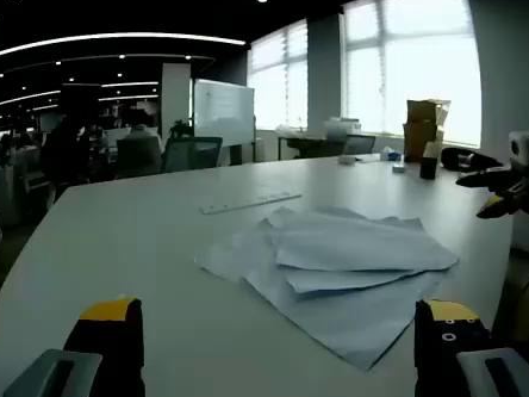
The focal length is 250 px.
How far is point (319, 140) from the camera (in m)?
2.856
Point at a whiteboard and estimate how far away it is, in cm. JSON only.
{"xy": [224, 112], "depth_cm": 224.3}
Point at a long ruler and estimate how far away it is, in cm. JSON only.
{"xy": [249, 203], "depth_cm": 66.5}
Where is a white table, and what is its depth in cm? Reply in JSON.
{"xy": [109, 258], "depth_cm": 34.6}
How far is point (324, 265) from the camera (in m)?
0.359
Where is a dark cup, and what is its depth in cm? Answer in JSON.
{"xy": [428, 167], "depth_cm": 99.7}
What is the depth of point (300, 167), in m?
1.261
